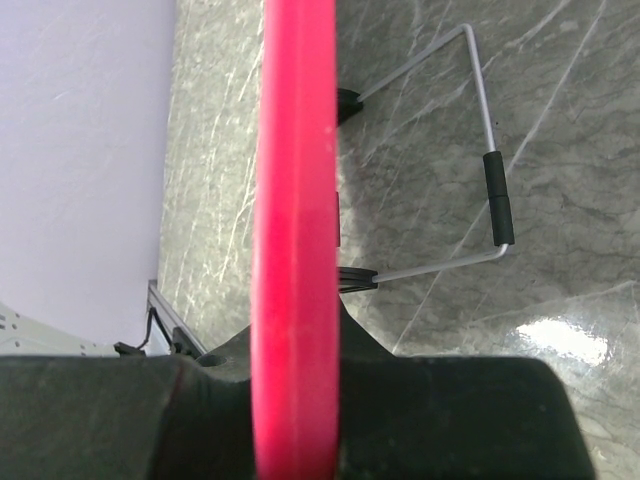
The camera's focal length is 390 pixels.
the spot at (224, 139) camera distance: 21.2 inches
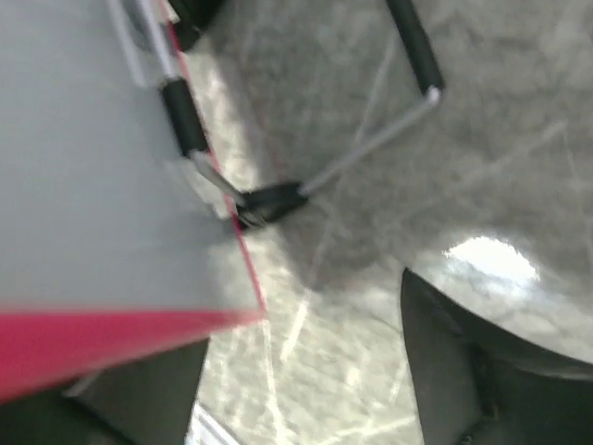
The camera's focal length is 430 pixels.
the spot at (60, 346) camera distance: 2.7 inches
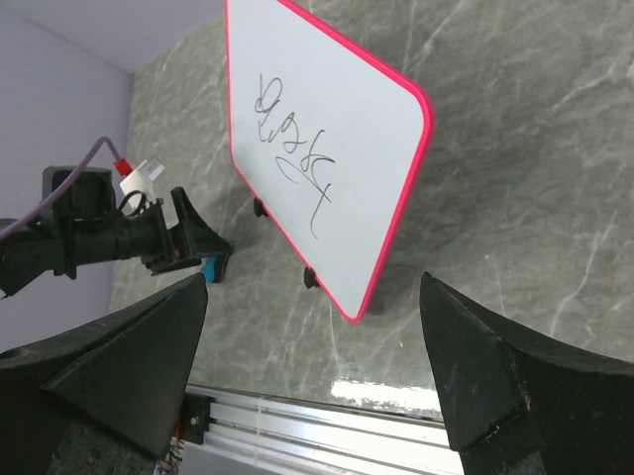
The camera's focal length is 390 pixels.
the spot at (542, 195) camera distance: 14.9 inches
